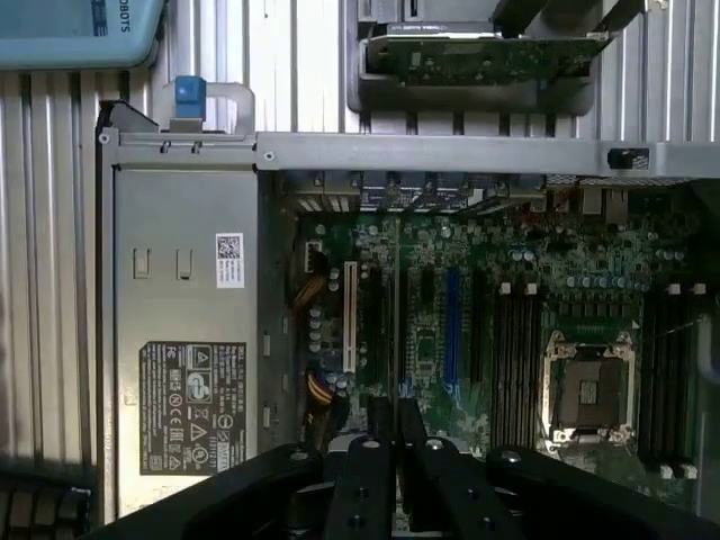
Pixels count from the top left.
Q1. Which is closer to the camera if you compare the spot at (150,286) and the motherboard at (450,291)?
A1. It's the spot at (150,286).

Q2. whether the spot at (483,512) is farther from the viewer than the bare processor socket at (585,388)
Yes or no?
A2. no

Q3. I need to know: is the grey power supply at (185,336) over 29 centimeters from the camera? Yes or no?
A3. no

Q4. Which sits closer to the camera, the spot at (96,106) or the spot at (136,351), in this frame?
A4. The spot at (136,351) is nearer the lens.

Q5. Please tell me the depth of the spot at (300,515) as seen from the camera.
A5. That's 9.6 centimeters.

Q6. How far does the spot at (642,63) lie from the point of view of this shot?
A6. About 37.9 centimeters.

